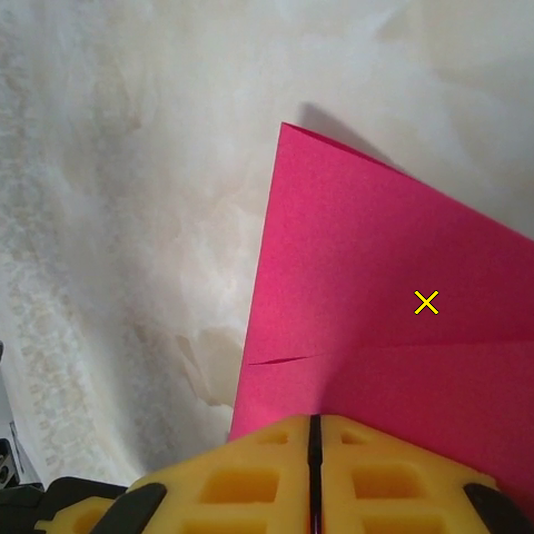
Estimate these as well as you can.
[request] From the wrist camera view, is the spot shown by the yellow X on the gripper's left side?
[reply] No.
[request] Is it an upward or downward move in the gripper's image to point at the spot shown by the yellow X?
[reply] Up.
